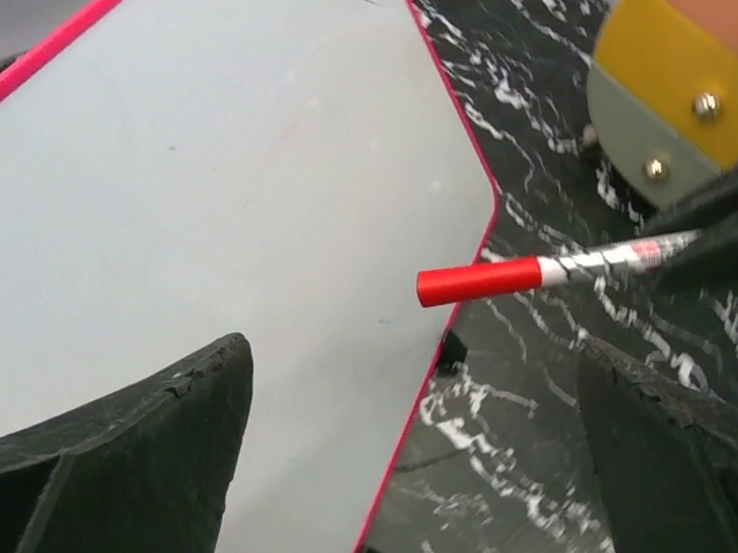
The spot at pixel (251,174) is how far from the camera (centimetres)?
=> About 29 centimetres.
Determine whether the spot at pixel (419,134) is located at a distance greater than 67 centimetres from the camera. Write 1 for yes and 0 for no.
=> 0
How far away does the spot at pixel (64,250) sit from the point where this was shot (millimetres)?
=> Looks like 221 millimetres.
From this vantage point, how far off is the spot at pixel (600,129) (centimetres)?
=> I'd estimate 54 centimetres.
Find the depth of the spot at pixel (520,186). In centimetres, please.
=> The spot at pixel (520,186) sits about 55 centimetres away.
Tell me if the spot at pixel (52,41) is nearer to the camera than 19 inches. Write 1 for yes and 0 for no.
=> 1
